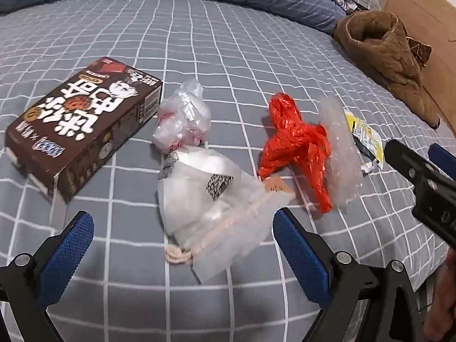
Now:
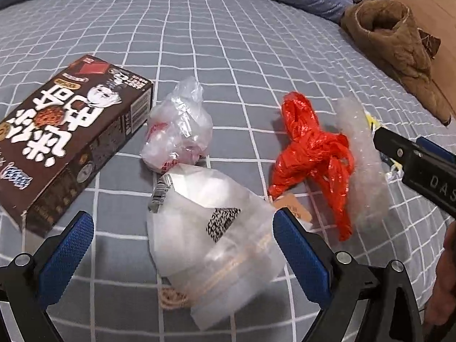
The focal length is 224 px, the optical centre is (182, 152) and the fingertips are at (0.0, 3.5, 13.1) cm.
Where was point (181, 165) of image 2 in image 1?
[185, 146]
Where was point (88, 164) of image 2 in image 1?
[109, 142]
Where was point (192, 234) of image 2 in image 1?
[195, 196]
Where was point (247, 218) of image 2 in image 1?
[240, 189]
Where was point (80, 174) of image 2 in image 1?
[102, 150]
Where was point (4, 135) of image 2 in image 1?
[36, 116]
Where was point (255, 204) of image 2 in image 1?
[247, 182]
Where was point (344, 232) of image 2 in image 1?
[324, 205]
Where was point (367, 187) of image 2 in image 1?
[342, 168]
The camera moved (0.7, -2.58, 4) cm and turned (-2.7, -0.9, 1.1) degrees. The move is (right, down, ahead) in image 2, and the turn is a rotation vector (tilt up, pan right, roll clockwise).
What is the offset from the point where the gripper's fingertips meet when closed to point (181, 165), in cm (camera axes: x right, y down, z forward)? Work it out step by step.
Match in image 1: (185, 146)
Lens distortion: small
With the camera's turn undone = (185, 146) rotated by (2.7, 0.9, -1.1) degrees = (188, 135)
Shift in y = 135 - 165 = -30 px
Pixels from centre = 135 - 152 = -17 px
Depth = (focal length * move down - pixels from centre * move ahead) / shift = (224 * (-2.58) - (-17) * 4) / (-30) = (-577.92 - (-68)) / (-30) = -509.92 / (-30) = 17.0 cm
Right of the camera = (x - centre x) * depth / focal length = (181 - 182) * 17.0 / 224 = -0.1 cm
Down from the camera = (y - centre y) * depth / focal length = (165 - 152) * 17.0 / 224 = 1.0 cm
Offset = (right, down, depth) - fingertips = (-0.1, 1.0, 17.0) - (0.0, 3.5, 13.1) = (-0.1, -2.5, 3.9) cm
Would the fingertips close on that exact spot? no
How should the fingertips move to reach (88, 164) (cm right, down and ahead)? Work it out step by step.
Match in image 1: (109, 142)
Lens distortion: small
With the camera's turn undone = (109, 142) rotated by (2.7, 0.9, -1.1) degrees = (112, 133)
Shift in y = 133 - 164 = -31 px
Pixels from centre = 133 - 152 = -19 px
Depth = (focal length * move down - pixels from centre * move ahead) / shift = (224 * (-2.58) - (-19) * 4) / (-31) = (-577.92 - (-76)) / (-31) = -501.92 / (-31) = 16.2 cm
Right of the camera ~ -7.2 cm
Down from the camera ~ 0.9 cm
Offset = (right, down, depth) - fingertips = (-7.2, 0.9, 16.2) - (0.0, 3.5, 13.1) = (-7.2, -2.6, 3.1) cm
Would the fingertips close on that exact spot? no
